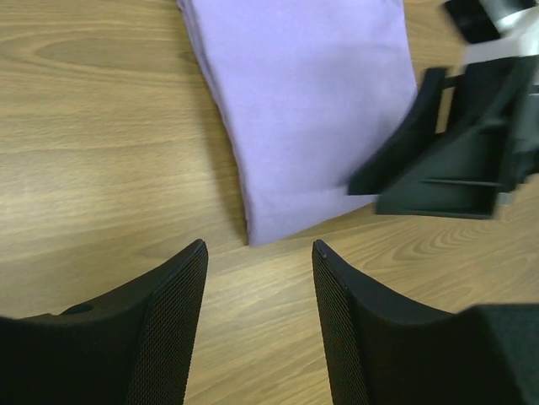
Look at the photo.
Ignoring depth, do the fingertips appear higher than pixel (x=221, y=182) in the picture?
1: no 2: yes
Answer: 1
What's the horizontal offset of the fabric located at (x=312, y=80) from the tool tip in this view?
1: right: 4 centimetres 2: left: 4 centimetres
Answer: 1
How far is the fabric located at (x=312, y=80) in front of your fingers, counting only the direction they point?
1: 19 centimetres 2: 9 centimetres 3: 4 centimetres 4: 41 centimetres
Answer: 1
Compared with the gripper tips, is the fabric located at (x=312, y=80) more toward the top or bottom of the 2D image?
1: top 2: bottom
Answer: 1
